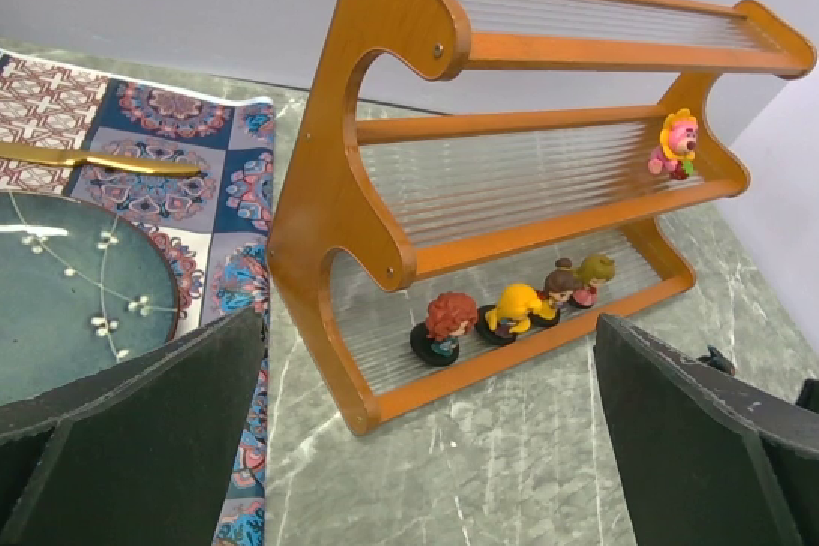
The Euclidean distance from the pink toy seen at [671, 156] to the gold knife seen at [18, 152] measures sixty centimetres.
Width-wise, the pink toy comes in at four centimetres.
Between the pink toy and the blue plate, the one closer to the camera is the blue plate.
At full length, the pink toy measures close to six centimetres.
